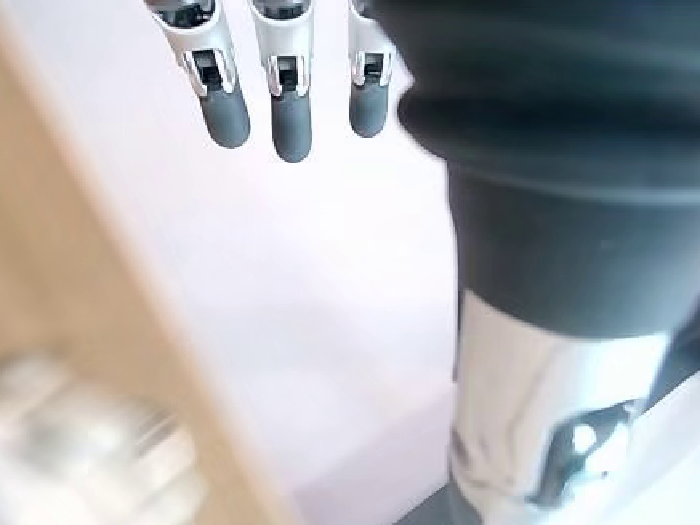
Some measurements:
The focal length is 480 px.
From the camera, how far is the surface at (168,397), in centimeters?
13.2
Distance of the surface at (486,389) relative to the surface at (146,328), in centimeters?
9.2
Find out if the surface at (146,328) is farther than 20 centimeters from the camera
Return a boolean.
False
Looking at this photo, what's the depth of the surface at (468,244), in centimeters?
6.7
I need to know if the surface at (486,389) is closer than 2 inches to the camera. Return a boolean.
False
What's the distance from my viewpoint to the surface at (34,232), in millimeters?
112
